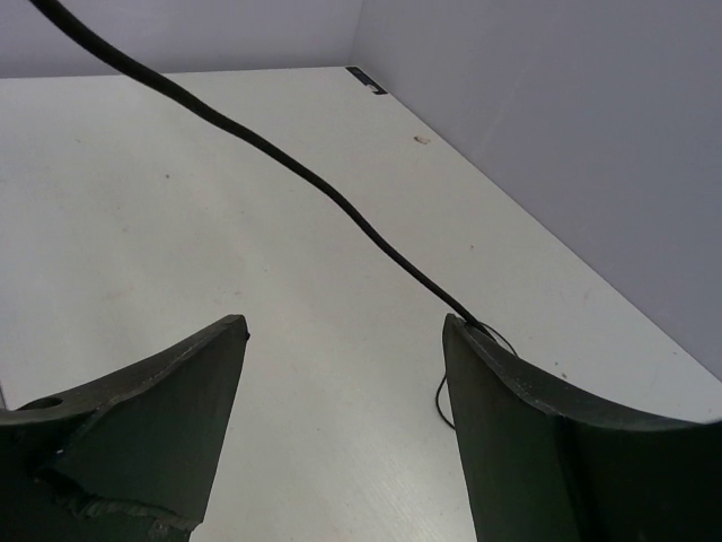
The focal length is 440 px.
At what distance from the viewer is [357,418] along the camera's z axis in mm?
401

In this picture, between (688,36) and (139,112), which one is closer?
(688,36)

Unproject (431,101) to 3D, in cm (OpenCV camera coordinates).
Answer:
(12.9, -32.5, 81.0)

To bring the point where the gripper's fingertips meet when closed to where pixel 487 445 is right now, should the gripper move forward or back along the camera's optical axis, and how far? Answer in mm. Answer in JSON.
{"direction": "back", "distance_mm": 48}

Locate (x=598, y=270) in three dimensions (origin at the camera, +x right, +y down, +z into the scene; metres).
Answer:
(0.358, -0.011, 0.663)

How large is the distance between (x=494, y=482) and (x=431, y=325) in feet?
1.334

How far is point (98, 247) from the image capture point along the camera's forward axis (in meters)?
0.447

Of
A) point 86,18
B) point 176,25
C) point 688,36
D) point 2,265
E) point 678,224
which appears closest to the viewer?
point 2,265

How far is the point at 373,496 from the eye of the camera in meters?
0.358

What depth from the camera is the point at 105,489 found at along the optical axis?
0.226ft

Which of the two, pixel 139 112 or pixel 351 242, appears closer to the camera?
pixel 351 242

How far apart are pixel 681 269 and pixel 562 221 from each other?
0.565 feet

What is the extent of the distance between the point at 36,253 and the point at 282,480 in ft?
1.050

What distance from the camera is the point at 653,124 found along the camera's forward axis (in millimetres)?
554

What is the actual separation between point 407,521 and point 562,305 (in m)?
0.366

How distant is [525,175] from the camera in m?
0.710

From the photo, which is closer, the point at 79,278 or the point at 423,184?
the point at 79,278

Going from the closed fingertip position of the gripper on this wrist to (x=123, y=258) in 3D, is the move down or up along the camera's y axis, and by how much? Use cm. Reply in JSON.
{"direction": "up", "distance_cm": 3.7}

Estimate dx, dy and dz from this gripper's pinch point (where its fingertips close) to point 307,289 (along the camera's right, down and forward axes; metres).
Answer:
(-0.053, -0.004, 0.337)

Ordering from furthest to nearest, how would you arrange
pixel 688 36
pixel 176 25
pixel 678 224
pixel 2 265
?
pixel 176 25 → pixel 678 224 → pixel 688 36 → pixel 2 265

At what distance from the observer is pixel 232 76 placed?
29.78 inches

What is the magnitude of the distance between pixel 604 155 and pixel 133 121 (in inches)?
25.62

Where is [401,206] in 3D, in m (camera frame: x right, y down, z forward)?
(0.057, -0.103, 0.636)

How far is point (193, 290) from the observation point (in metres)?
0.444

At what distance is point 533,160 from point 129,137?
0.587m

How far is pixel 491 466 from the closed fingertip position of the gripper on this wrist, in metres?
0.067

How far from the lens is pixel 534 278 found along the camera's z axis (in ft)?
2.001
